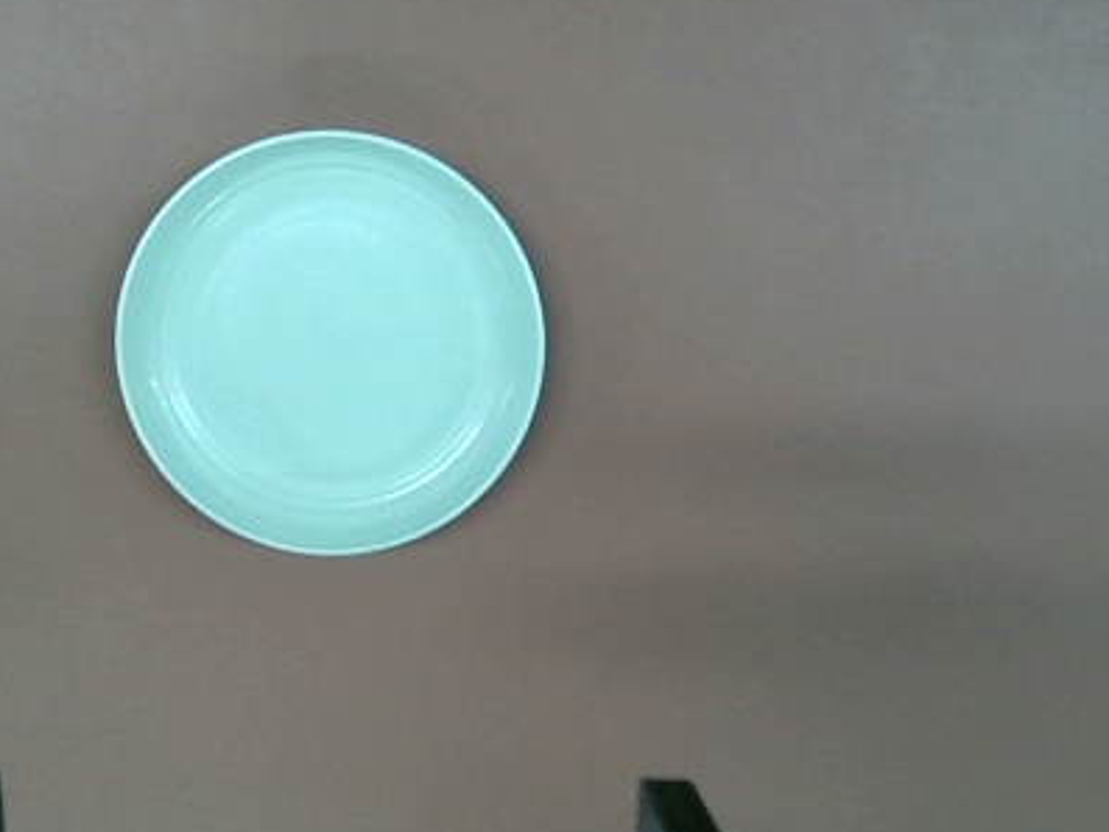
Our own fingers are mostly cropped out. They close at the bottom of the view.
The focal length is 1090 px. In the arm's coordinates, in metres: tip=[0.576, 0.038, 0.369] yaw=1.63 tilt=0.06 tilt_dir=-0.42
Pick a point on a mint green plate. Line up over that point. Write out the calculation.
Mint green plate: pixel (328, 328)
Where the gripper would land: (390, 406)
Offset right in the image ≈ -0.030 m
Offset up in the image ≈ 0.039 m
Image right, in the arm's axes = (cos(yaw), sin(yaw)) = (cos(1.63), sin(1.63)) = (-0.059, 0.998)
Image up, in the arm's axes = (-sin(yaw), cos(yaw)) = (-0.998, -0.059)
Move = offset right × image right + offset up × image up = -0.030 × (-0.059, 0.998) + 0.039 × (-0.998, -0.059) = (-0.037, -0.032) m
Target = tip + move = (0.576, 0.038) + (-0.037, -0.032) = (0.539, 0.006) m
Length of the move = √((-0.037)² + (-0.032)²) = 0.049 m
Lined up before the move (within 0.02 m)? 0.049 ≥ 0.02, so no
